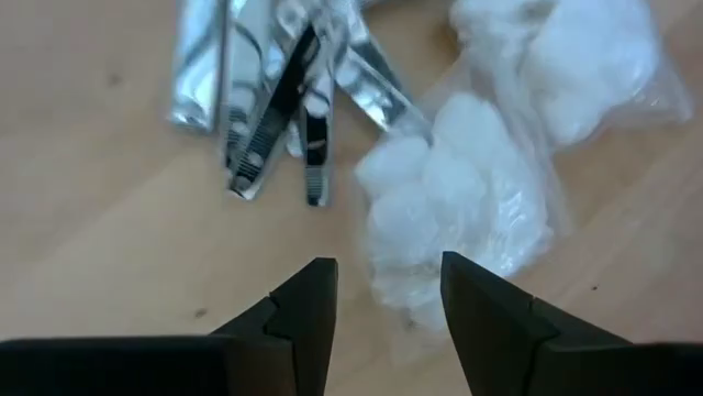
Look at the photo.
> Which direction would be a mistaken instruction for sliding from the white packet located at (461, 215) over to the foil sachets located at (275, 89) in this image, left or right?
Right
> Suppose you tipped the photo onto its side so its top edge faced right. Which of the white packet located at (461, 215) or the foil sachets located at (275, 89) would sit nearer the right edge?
The foil sachets
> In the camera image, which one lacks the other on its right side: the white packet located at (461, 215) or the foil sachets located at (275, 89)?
The white packet
